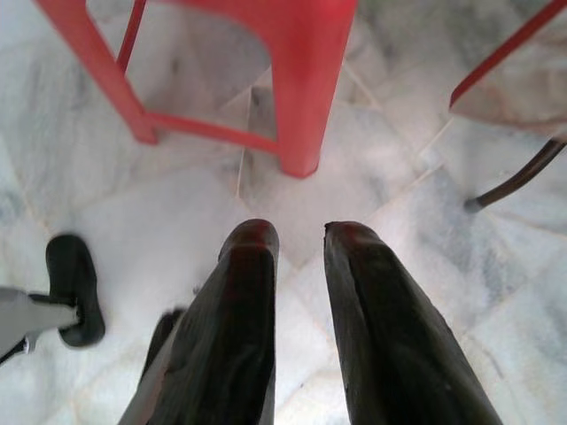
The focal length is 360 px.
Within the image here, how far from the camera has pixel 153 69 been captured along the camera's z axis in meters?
0.653

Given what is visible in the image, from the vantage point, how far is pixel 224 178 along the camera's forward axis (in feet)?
2.125

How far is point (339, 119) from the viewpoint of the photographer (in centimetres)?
66.6

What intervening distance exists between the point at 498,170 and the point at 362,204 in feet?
0.888

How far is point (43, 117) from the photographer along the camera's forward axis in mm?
642

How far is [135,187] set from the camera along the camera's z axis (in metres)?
0.640

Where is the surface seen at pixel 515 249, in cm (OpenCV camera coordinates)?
(43.3, 7.4, 67.0)

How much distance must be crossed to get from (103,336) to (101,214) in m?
0.214

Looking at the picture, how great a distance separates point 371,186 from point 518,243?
302 mm

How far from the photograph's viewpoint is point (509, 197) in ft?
2.225

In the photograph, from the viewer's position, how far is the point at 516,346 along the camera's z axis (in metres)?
0.657

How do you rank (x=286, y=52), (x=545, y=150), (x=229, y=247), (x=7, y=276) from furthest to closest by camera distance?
(x=7, y=276), (x=545, y=150), (x=286, y=52), (x=229, y=247)

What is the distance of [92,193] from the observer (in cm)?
63.6

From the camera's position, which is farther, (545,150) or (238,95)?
(238,95)

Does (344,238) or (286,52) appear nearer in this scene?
(344,238)

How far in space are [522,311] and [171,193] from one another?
680mm

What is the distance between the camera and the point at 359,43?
677 mm

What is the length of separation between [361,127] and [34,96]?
23.61 inches

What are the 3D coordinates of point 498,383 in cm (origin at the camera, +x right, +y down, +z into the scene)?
(39.0, 31.8, 65.1)

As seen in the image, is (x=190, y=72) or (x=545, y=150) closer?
(x=545, y=150)

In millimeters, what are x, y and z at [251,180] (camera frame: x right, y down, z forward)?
(-61, -54, 650)

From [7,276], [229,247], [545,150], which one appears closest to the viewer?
[229,247]

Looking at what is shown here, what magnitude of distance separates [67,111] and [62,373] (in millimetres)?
464
